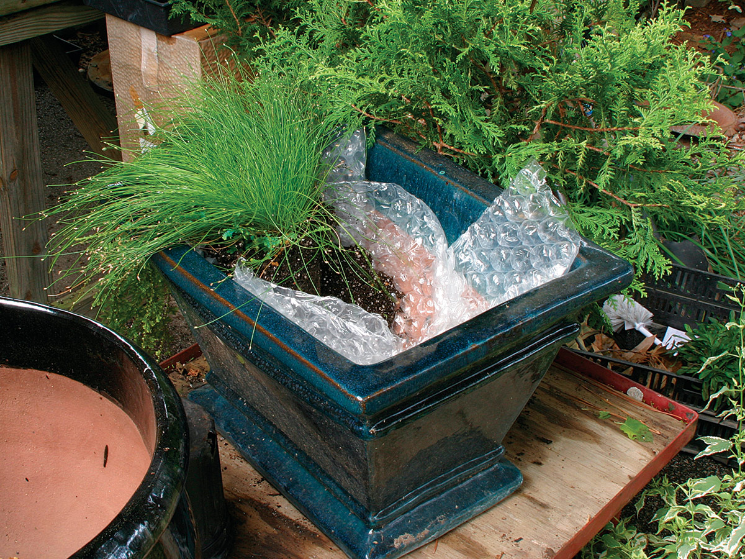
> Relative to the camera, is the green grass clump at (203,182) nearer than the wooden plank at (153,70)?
yes
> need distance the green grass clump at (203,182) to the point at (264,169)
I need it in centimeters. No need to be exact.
~7 cm
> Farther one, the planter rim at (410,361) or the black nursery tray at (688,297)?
The black nursery tray, by depth.
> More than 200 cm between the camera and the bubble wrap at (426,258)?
no
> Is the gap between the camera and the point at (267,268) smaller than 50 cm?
no
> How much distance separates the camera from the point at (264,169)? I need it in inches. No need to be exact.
45 in from the camera.
